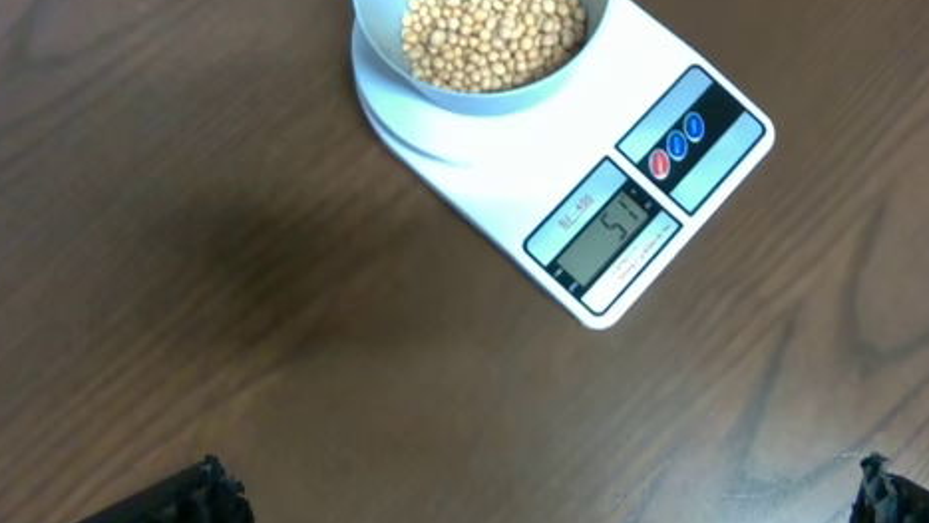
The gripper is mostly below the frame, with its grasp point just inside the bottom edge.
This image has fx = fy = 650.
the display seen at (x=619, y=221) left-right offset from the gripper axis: right by 3.6 centimeters
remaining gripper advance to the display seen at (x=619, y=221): 24.8 centimeters
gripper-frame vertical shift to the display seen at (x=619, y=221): down by 4.9 centimeters
